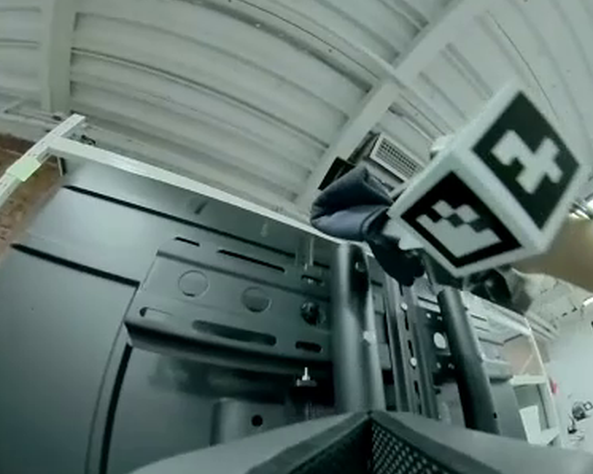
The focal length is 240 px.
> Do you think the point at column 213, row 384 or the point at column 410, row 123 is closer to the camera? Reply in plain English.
The point at column 213, row 384 is nearer.
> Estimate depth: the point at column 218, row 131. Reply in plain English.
Depth: 167 cm.
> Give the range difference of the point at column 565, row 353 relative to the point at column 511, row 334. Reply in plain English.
It's 97 cm deeper.
